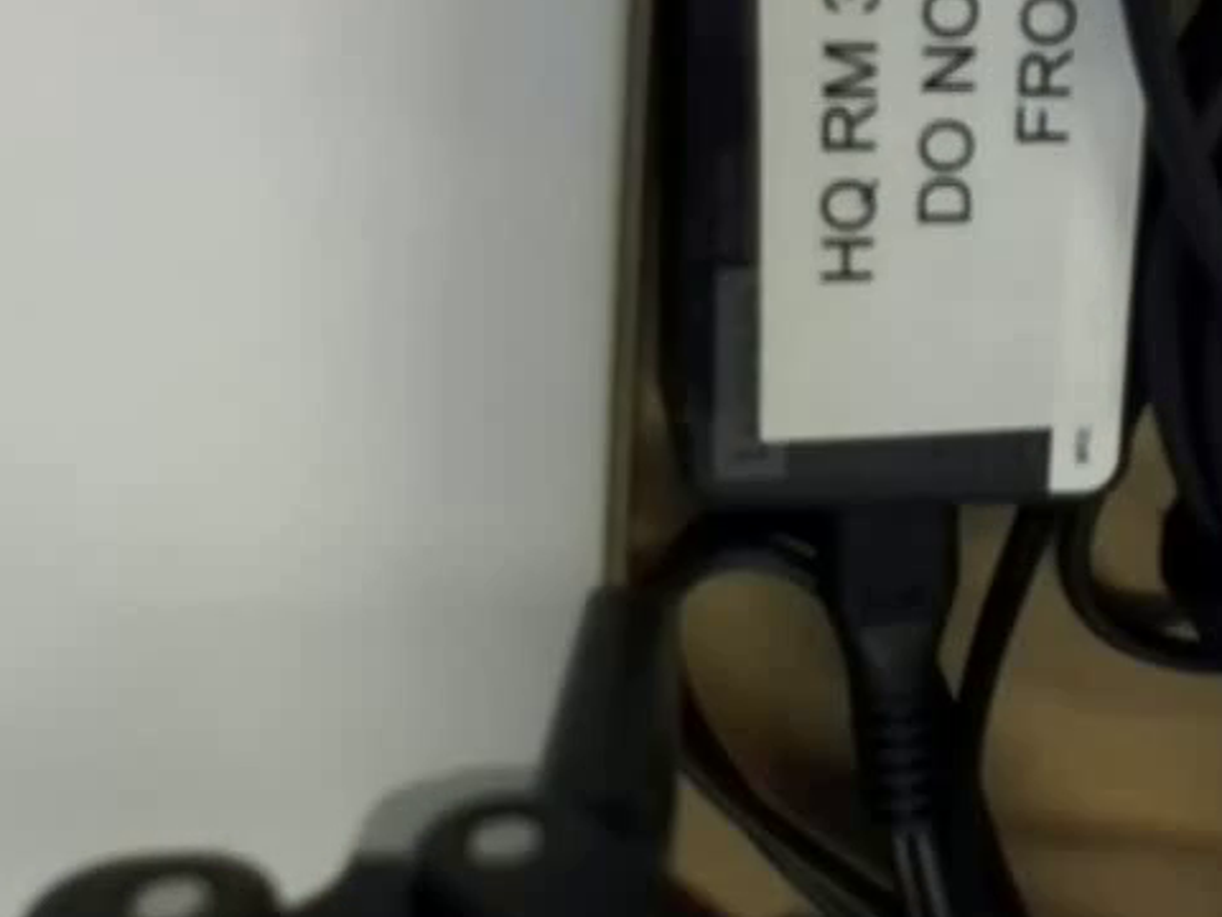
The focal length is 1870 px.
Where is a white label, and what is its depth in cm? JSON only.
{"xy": [940, 19], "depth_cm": 18.8}
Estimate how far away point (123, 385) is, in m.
0.222
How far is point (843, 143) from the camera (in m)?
0.191
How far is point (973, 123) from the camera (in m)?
0.191
